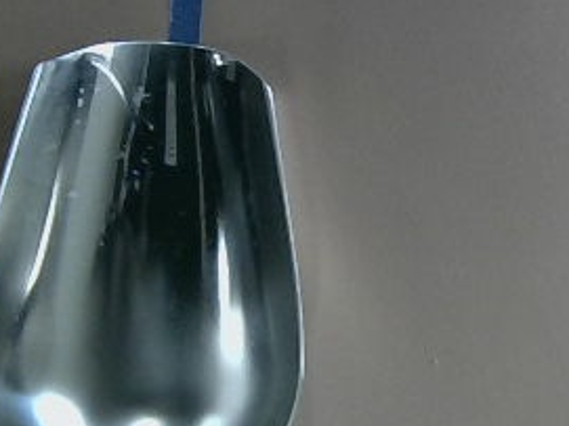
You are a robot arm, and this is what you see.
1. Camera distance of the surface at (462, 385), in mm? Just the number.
321
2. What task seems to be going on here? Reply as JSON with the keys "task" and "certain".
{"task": "possibly scooping, but nothing to scoop is in view", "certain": false}
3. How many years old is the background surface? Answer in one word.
Unknown
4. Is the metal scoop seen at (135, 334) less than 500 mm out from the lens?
Yes
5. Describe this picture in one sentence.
A shiny metal scoop-like object fills much of the left side, with a narrow blue strip above it and a plain grey-brown surface behind.
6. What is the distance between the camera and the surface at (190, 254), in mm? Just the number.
300
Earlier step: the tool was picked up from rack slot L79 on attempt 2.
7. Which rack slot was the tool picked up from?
The tool was picked up from rack slot L79.
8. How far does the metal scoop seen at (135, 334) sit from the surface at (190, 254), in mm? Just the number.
28
